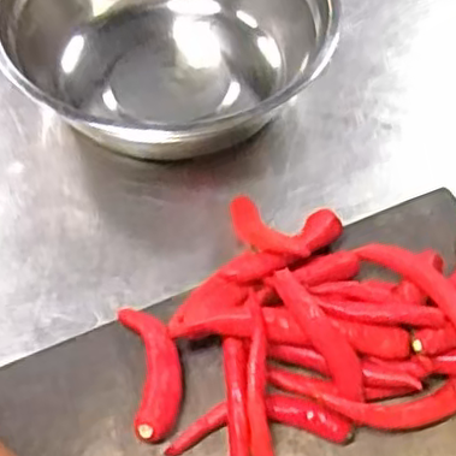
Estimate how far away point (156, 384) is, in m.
0.453
